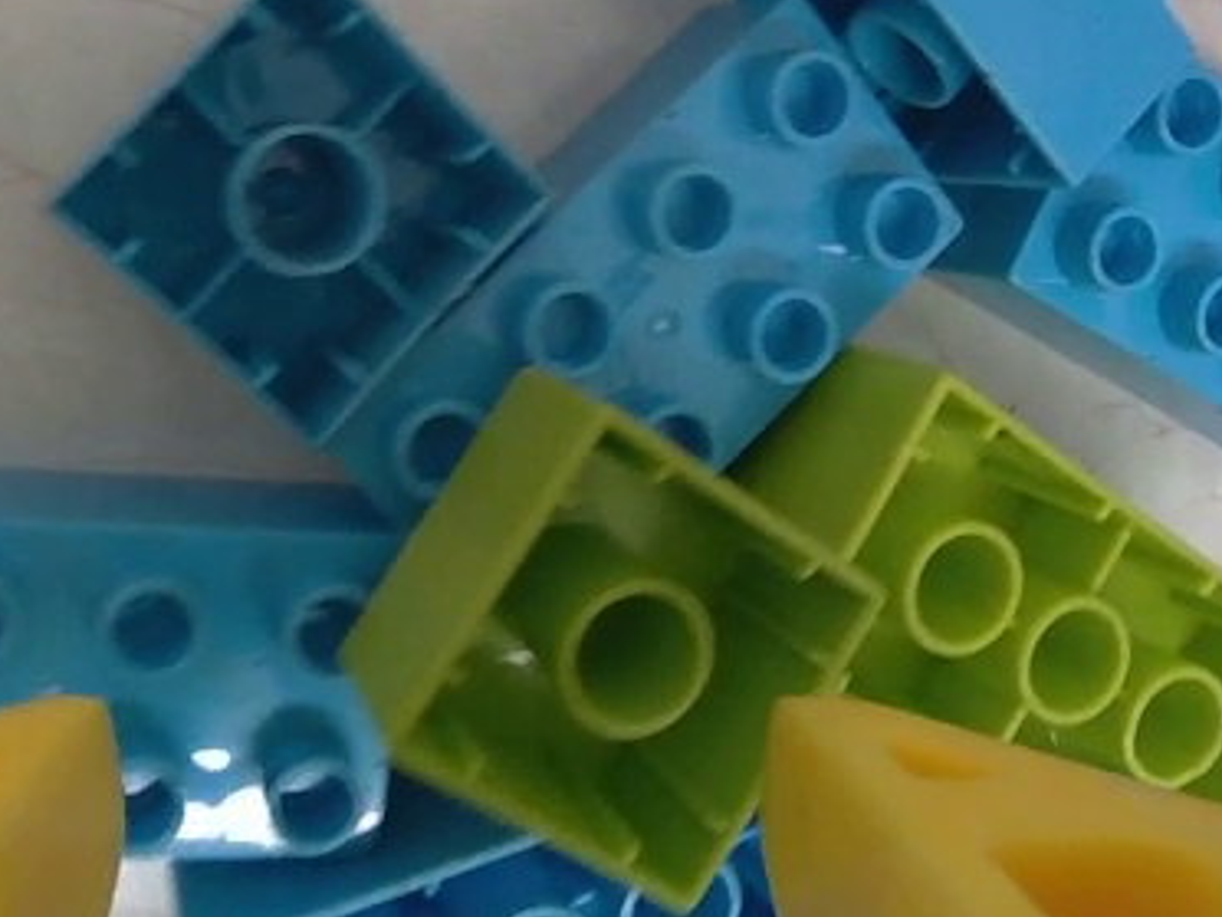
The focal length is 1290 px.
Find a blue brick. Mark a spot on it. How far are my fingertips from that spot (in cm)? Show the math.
Where the fingertips would meet: at (442, 765), depth ~ 9.3 cm
Blue brick: at (307, 198), depth ~ 11.5 cm
Forward = object depth - fingertip depth = 11.5 - 9.3 = 2.2 cm
Right of the fingertips ~ -1.2 cm
Down from the fingertips ~ -4.2 cm
Distance = sqrt(forward**2 + right**2 + down**2) = sqrt(2.2**2 + (-1.2)**2 + (-4.2)**2) = 4.9 cm
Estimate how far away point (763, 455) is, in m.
0.13
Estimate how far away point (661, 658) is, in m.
0.11
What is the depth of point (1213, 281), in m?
0.14
